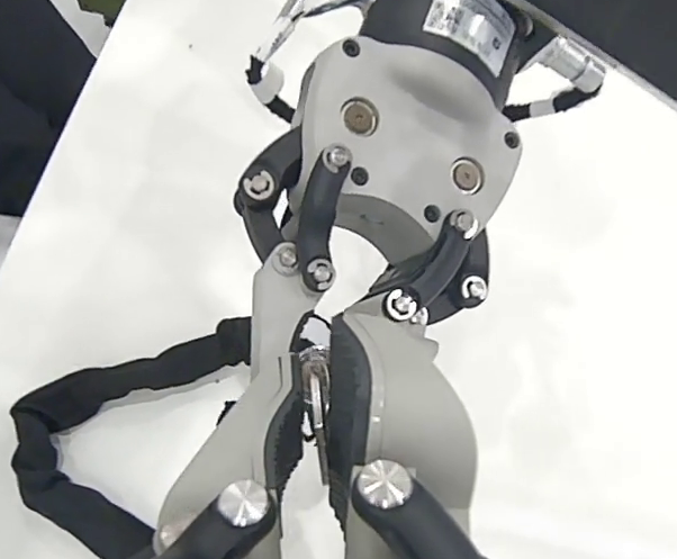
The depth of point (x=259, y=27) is 45.6 centimetres.
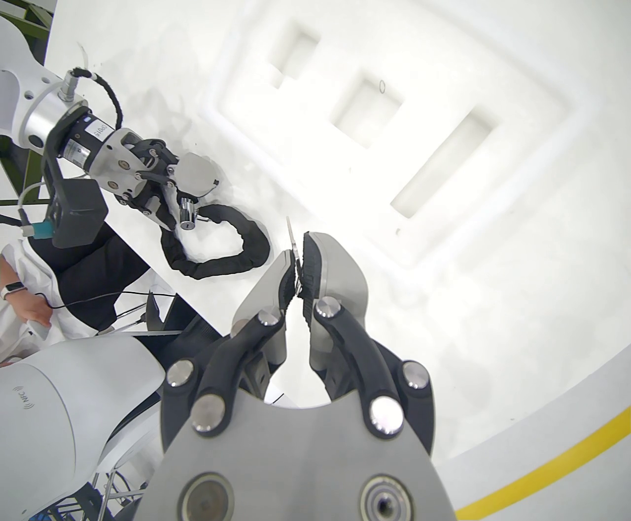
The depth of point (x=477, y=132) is 18.1 centimetres.
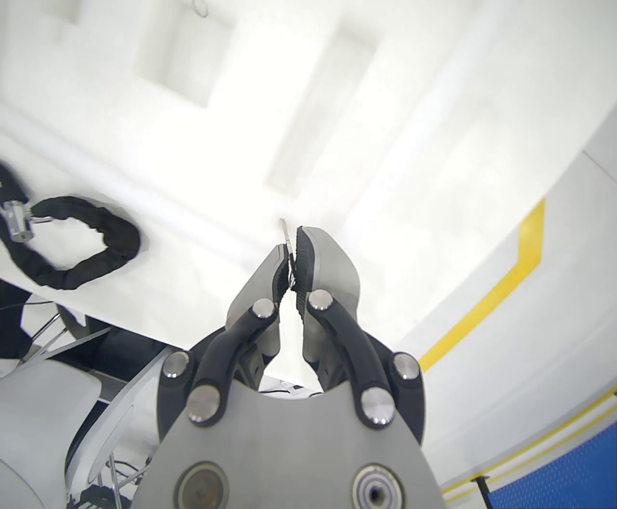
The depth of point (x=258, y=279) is 10.5 centimetres.
